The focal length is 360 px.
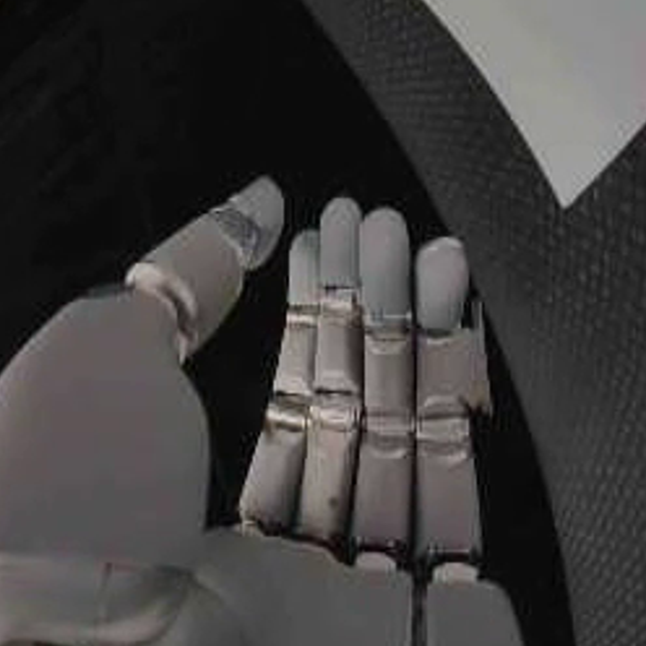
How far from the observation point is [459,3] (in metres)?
0.18

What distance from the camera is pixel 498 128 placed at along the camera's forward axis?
0.700 ft

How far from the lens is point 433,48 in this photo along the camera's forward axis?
9.19 inches

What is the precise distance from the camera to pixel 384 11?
0.857 feet

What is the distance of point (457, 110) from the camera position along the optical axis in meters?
0.25

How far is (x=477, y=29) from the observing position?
0.18 meters
